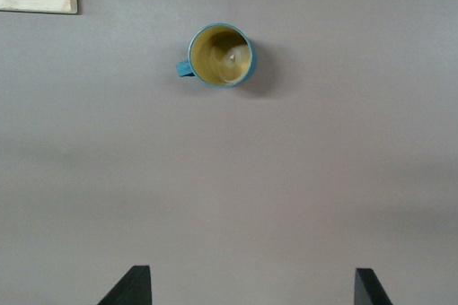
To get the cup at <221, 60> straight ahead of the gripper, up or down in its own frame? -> up
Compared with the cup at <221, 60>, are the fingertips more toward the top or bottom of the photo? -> bottom
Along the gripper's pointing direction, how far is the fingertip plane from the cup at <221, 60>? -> roughly 15.6 inches
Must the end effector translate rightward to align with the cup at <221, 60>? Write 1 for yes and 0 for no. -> 0
